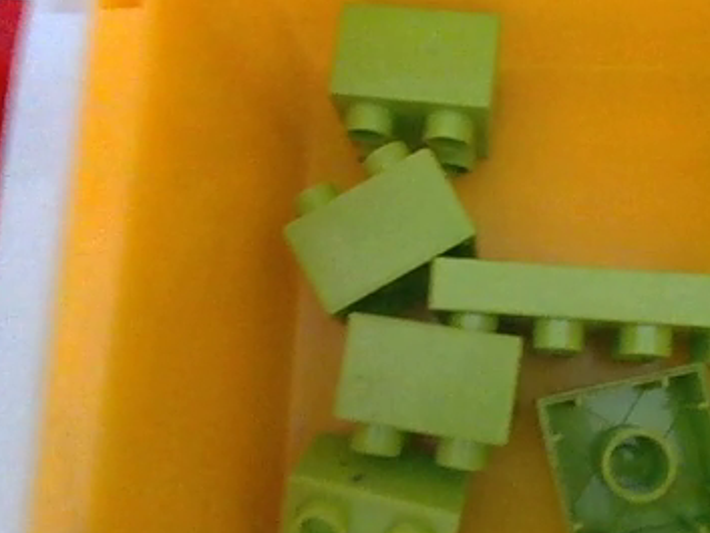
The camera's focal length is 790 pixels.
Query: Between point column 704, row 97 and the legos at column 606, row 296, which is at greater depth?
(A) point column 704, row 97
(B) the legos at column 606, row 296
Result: A
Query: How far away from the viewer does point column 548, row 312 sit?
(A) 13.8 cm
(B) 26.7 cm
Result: A
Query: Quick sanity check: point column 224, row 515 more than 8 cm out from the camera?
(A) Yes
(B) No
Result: A
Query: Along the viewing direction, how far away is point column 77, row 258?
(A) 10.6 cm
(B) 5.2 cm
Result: A
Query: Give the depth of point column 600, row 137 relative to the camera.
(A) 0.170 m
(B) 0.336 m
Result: A
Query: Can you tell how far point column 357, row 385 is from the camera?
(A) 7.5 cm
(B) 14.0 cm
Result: B
